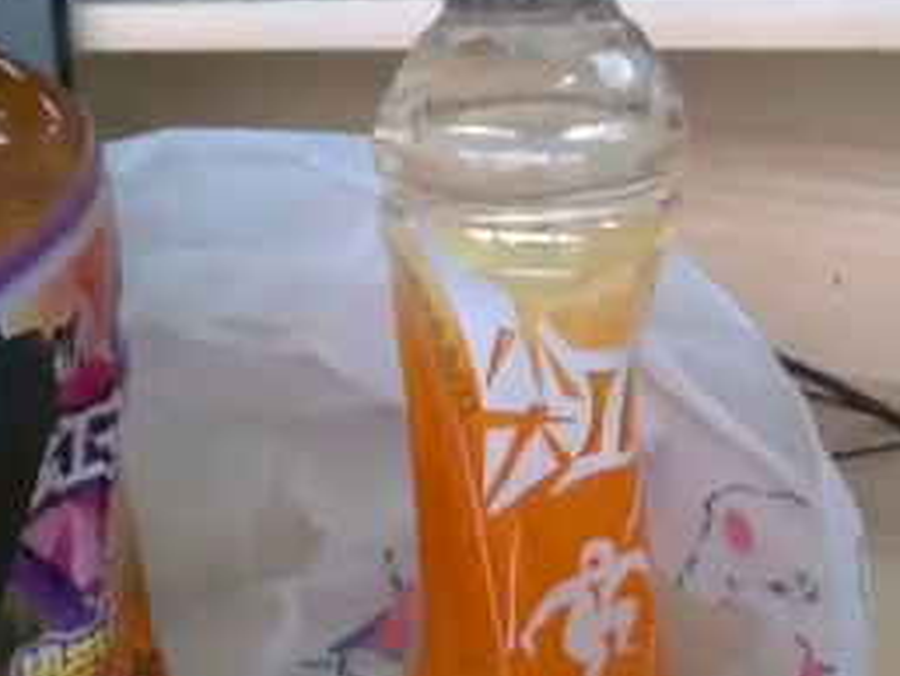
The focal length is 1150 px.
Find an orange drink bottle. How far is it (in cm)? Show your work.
Pixel: (527, 124)
Edges: (393, 292), (653, 292)
Size in the image = 653 − 393 = 260 px
True size ≈ 5.4 cm
Depth = focal length × true size ÷ size in the image = 1150 × 5.4 ÷ 260 = 23.9 cm
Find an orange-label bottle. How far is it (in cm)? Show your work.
Pixel: (537, 670)
Edges: (417, 507), (641, 502)
Size in the image = √((641 − 417)² + (507 − 502)²) = 224 px
True size ≈ 5.1 cm
Depth = focal length × true size ÷ size in the image = 1150 × 5.1 ÷ 224 = 26.2 cm
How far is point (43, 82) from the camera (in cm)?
22.0
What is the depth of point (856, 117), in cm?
48.5
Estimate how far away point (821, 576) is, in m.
0.28
